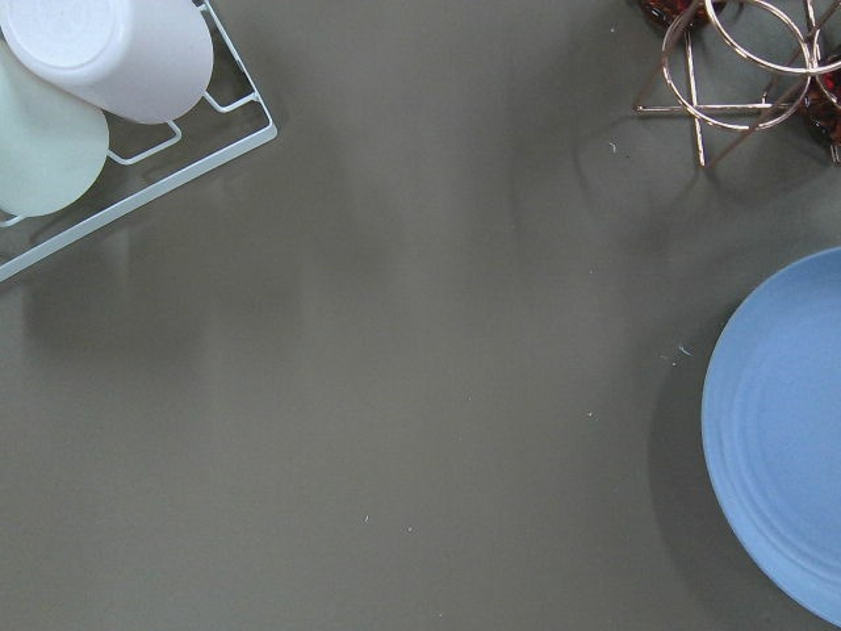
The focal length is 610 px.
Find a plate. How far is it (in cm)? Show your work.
Pixel: (772, 387)
Edge pixels: (771, 278), (771, 577)
Apparent size = 577 − 278 = 299 px
Actual size ≈ 17.1 cm
Depth = focal length × actual size / apparent size = 610 × 17.1 / 299 = 34.9 cm
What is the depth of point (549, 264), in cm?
39.6
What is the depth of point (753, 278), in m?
0.393
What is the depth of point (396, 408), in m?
0.383
